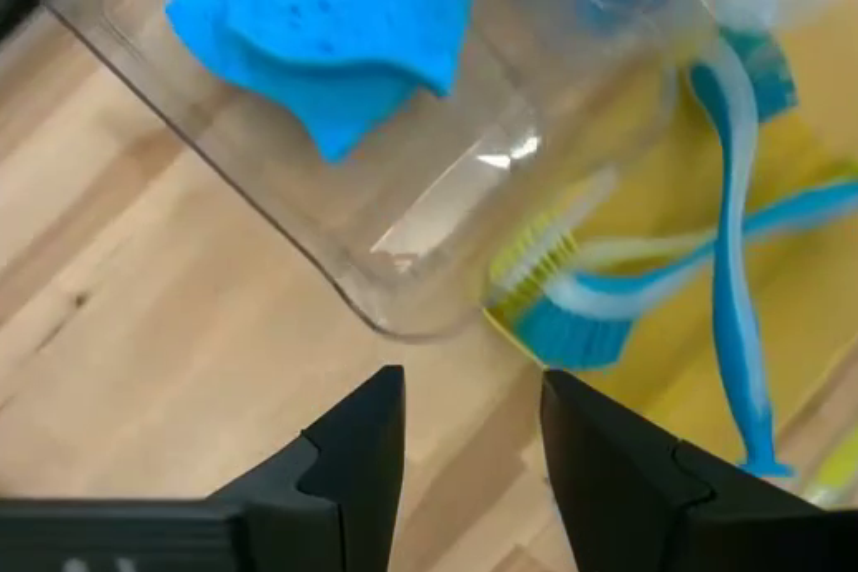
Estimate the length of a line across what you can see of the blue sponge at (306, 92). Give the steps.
Real size ≈ 10.3 cm
Edge pixels: (183, 41), (378, 123)
Apparent size = √((378 - 183)² + (123 - 41)²) = 212 px
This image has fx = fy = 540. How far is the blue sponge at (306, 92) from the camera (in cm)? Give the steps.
Distance from the camera = focal length · real size / apparent size = 540 · 10.3 / 212 = 26.2 cm
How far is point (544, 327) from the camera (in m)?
0.278
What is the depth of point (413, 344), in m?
0.325
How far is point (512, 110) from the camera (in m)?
0.317
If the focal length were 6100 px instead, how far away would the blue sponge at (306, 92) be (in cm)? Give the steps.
Distance from the camera = focal length · real size / apparent size = 6100 · 10.3 / 212 = 296.4 cm
